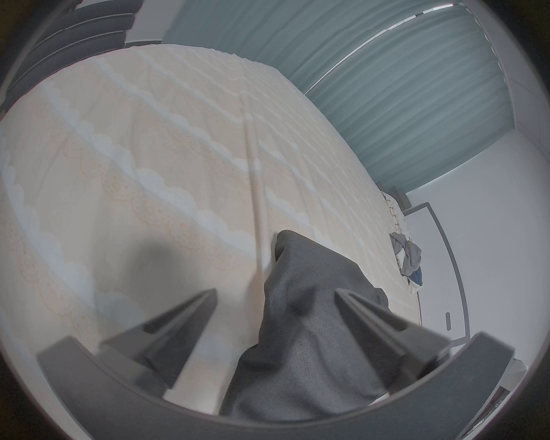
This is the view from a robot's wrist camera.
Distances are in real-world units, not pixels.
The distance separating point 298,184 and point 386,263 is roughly 0.437m.
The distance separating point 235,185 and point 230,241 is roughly 0.052m.
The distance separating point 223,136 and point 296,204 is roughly 0.114m.
